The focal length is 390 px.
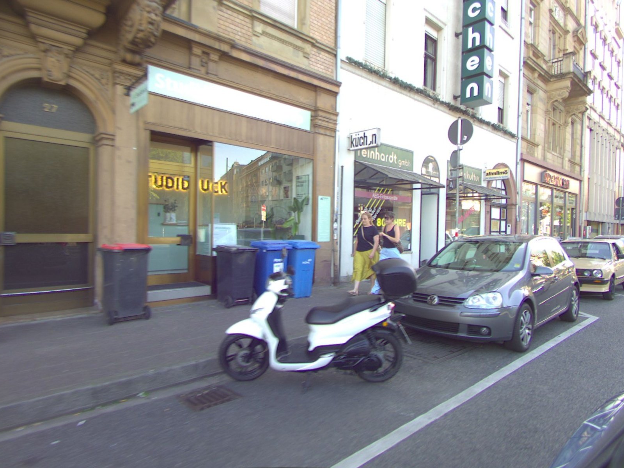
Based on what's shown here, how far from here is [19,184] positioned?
5.15 meters

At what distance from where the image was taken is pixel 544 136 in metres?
19.4

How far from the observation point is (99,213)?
5794 millimetres

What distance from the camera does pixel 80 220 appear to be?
568 centimetres

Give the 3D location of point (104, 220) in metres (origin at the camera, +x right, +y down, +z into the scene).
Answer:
(-3.12, -0.20, 5.62)

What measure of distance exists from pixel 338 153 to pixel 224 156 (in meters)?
3.58

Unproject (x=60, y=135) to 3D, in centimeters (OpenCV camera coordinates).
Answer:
(-370, -140, 544)

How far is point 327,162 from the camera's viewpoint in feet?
29.1

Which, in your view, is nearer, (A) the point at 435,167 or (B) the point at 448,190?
(A) the point at 435,167

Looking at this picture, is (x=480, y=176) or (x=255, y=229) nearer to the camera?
(x=255, y=229)

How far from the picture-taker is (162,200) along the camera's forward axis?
8005 millimetres

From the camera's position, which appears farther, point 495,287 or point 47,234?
point 47,234

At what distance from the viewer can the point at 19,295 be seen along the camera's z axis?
17.0ft

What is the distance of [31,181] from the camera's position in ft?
17.1

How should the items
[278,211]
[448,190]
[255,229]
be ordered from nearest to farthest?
[278,211]
[255,229]
[448,190]

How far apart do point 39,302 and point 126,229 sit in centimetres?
154

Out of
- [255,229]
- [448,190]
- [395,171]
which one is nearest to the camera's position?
[395,171]

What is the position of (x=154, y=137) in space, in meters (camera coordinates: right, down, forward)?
(-2.81, -1.65, 6.69)

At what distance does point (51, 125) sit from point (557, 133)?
2351cm

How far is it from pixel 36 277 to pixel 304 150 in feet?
17.7

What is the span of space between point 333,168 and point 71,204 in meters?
5.44

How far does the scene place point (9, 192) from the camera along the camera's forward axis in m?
5.04

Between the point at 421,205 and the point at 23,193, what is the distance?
9861 millimetres
